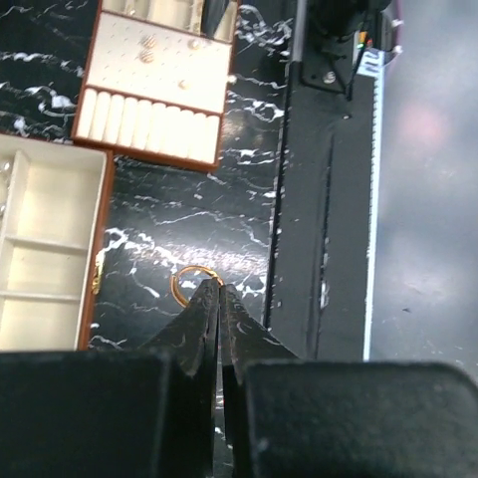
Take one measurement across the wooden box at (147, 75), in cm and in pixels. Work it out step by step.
Real size ~ 15.2 cm
Edge pixels: (86, 68), (226, 86)
Apparent size = sqrt((226 - 86)**2 + (86 - 68)**2) = 141 px
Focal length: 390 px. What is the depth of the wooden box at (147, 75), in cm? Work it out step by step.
Distance = focal length * real size / apparent size = 390 * 15.2 / 141 = 42.0 cm
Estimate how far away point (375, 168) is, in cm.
49.9
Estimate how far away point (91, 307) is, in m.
0.371
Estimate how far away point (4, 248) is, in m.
0.359
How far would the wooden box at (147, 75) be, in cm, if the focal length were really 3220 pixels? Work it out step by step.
Distance = focal length * real size / apparent size = 3220 * 15.2 / 141 = 347.1 cm
